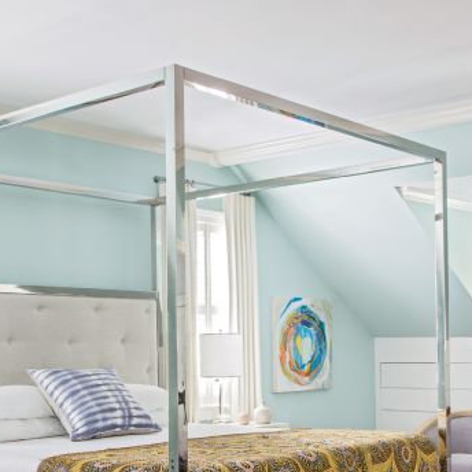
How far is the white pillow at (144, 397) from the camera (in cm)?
556.2
